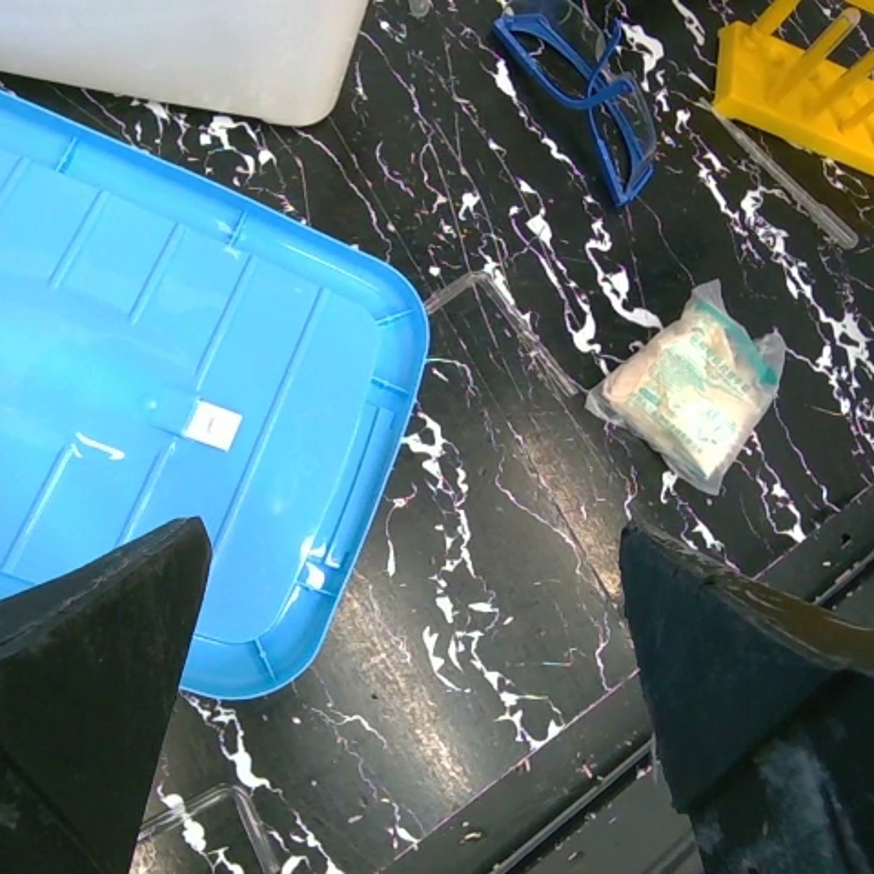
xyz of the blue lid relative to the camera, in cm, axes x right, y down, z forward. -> (-16.0, -4.8, 34.8)
